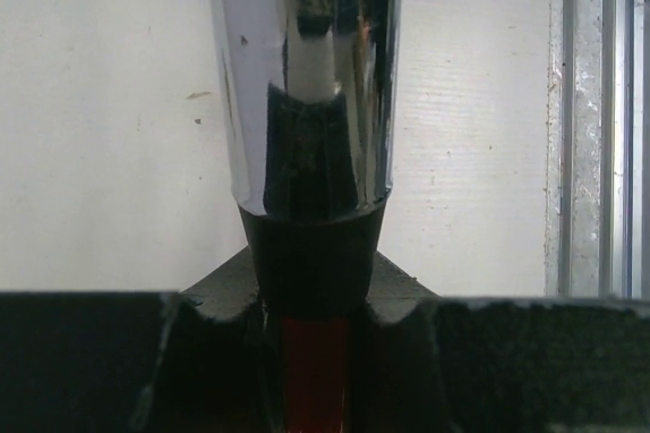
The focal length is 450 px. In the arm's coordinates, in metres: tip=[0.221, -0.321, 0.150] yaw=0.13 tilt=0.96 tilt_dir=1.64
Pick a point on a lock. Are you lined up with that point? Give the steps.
Lock: pixel (304, 59)
Where the gripper would land if lowered straight down: (314, 219)
Gap right in the image ≈ -0.008 m
Gap up in the image ≈ 0.023 m
Image right, in the arm's axes = (cos(yaw), sin(yaw)) = (cos(0.13), sin(0.13)) = (0.992, 0.130)
Image up, in the arm's axes = (-sin(yaw), cos(yaw)) = (-0.130, 0.992)
Move = gap right × image right + gap up × image up = -0.008 × (0.992, 0.130) + 0.023 × (-0.130, 0.992) = (-0.011, 0.022) m
New position = tip + move = (0.221, -0.321) + (-0.011, 0.022) = (0.210, -0.299) m
Distance to move = √((-0.011)² + 0.022²) = 0.025 m
Lined up (within 0.02 m)? 0.025 ≥ 0.02, so no
